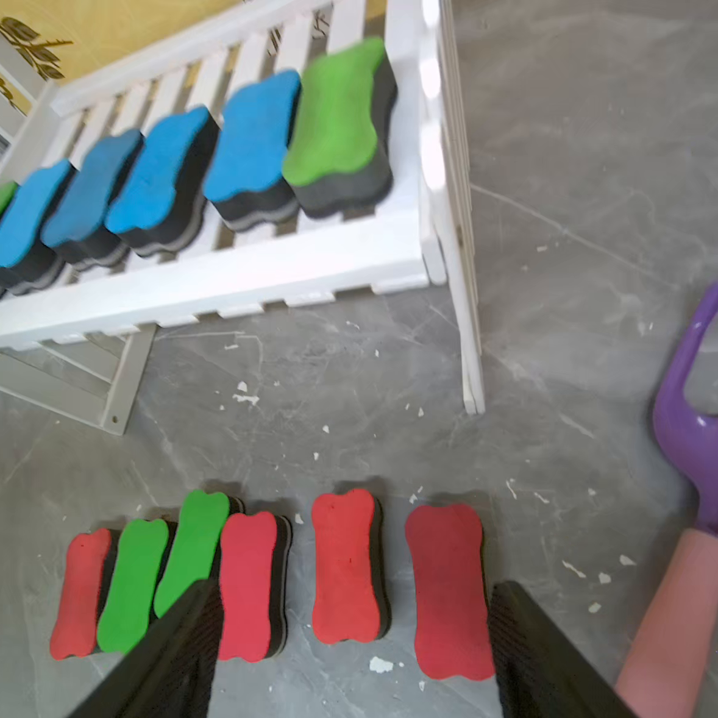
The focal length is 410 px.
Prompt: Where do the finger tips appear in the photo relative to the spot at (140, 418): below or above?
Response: Below.

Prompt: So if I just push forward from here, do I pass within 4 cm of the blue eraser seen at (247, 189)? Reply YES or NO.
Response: NO.

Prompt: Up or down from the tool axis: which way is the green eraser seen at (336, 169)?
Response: Up.

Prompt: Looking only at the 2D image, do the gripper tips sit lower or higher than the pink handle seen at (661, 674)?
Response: Higher.

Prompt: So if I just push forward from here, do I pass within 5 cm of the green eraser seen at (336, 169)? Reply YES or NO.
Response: NO.

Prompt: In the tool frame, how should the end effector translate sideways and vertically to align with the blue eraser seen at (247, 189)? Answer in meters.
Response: 0.041 m left, 0.074 m up.

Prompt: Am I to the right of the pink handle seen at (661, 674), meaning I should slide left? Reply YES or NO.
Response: NO.

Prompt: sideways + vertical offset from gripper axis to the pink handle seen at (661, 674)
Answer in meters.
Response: 0.125 m right, 0.088 m down.

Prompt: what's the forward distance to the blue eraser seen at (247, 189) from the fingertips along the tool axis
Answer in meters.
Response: About 0.114 m.

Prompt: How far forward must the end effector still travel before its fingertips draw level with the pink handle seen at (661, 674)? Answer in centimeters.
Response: About 3.5 cm.

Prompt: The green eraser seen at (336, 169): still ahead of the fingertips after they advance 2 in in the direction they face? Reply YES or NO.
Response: YES.

